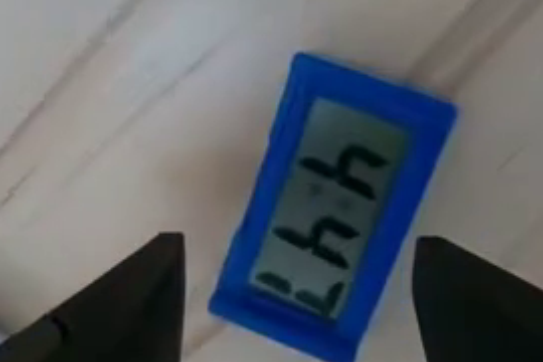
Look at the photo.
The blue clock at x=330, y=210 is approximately 1.3 inches in width.
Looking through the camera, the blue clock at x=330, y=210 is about 5.5 inches away.
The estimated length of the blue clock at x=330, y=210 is 2.4 inches.
